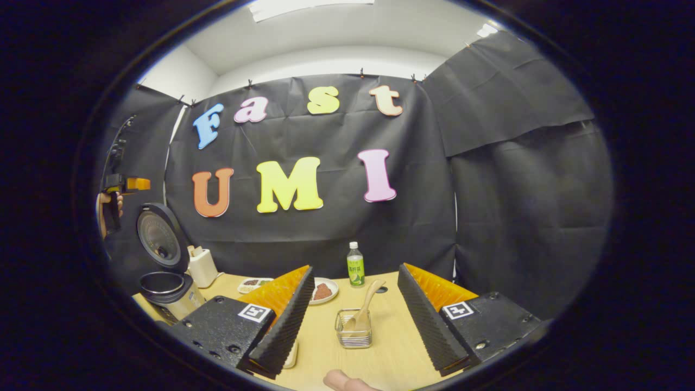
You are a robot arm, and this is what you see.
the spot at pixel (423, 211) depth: 86.5 cm
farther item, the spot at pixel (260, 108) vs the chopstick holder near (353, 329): the spot at pixel (260, 108)
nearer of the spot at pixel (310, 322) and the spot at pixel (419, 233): the spot at pixel (310, 322)
